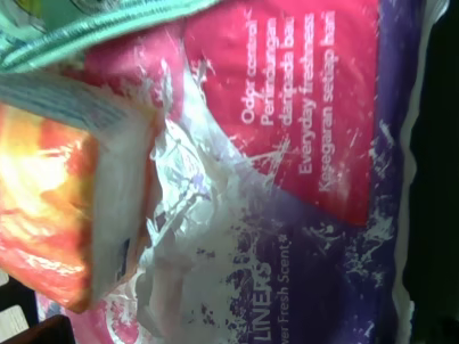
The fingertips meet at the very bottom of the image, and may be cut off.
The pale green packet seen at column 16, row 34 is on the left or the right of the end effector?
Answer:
left
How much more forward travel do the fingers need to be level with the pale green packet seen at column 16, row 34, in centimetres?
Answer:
approx. 1.9 cm
